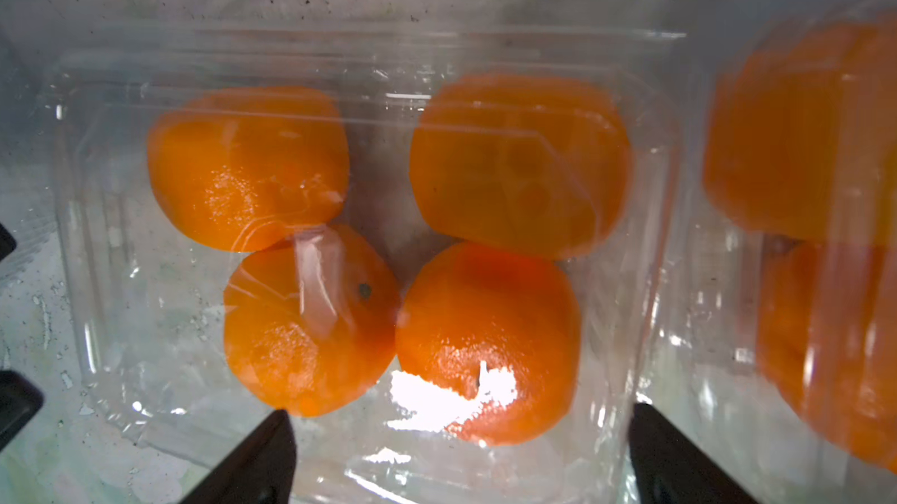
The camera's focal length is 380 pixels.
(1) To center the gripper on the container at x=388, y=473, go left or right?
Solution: left
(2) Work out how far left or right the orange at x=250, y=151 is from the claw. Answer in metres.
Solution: 0.072 m to the left
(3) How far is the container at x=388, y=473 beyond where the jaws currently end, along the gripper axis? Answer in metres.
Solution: around 0.071 m
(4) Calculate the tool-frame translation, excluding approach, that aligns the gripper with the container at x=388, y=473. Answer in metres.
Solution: 0.038 m to the left, then 0.146 m down
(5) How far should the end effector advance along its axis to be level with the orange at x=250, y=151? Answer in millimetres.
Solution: around 65 mm
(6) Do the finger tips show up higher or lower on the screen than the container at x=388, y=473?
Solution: higher
